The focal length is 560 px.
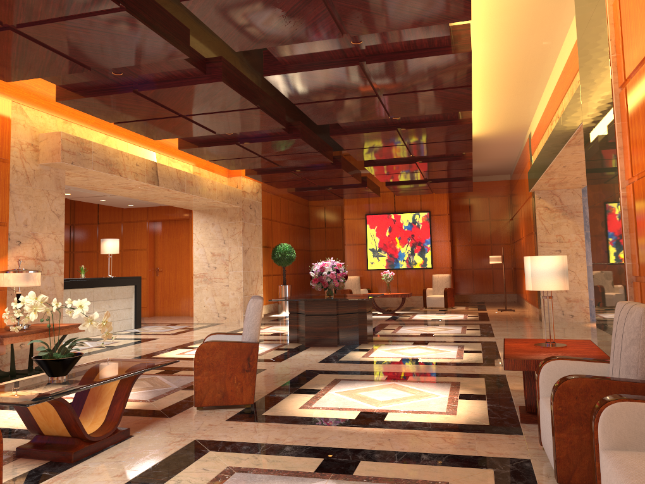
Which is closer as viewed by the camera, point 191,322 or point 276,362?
point 276,362

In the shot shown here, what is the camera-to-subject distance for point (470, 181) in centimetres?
1383

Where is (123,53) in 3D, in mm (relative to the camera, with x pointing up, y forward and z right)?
(1778, 5219, -1877)

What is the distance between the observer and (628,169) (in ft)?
15.2

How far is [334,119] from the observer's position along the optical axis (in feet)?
25.5

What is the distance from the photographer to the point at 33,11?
4.34 metres

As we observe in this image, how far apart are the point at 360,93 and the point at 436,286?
1054cm

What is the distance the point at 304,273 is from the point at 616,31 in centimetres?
1533

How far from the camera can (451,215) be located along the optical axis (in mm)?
18954

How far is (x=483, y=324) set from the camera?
1156cm

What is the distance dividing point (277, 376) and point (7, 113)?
4.75 m

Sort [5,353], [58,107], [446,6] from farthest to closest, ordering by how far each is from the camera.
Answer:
1. [58,107]
2. [5,353]
3. [446,6]

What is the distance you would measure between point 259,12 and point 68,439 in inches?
136

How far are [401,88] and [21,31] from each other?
3.92 meters

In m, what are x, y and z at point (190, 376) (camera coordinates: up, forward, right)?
(-1.56, 6.59, -1.54)

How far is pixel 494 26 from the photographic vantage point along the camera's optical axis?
22.7 feet

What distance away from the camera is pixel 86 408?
168 inches

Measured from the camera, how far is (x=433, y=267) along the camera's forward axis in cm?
1688

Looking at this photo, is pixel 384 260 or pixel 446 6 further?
pixel 384 260

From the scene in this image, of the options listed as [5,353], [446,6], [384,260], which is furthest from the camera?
[384,260]

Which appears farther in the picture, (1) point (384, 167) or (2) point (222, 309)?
(2) point (222, 309)

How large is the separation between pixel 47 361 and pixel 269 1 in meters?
3.06

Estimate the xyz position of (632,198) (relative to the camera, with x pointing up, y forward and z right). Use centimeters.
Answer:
(35, 454, 252)
